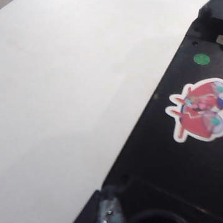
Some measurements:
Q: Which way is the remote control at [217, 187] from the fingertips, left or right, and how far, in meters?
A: 0.049 m right
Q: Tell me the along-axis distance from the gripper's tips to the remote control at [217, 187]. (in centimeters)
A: 2.8 cm
